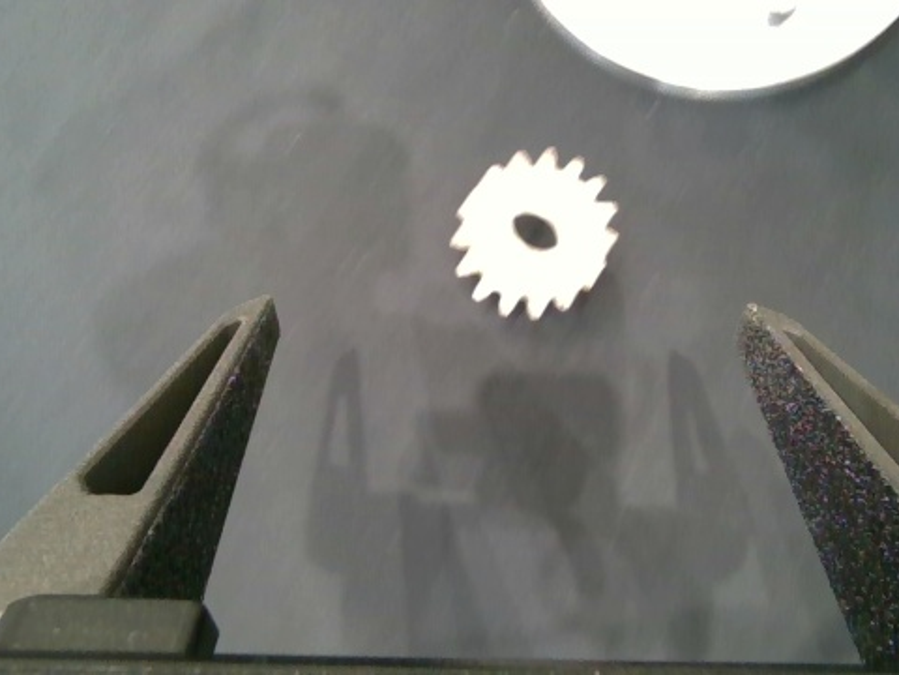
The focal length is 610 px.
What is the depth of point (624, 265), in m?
0.19
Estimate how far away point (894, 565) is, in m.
0.08
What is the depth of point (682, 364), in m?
0.19
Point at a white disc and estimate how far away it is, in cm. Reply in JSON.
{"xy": [716, 47], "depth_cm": 19.2}
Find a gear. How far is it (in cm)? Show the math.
Location: (538, 274)
Opposite edges: (496, 291), (583, 161)
Apparent size = √((583 − 496)² + (291 − 161)²) = 156 px
Actual size ≈ 4.4 cm
Depth = focal length × actual size / apparent size = 610 × 4.4 / 156 = 17.2 cm
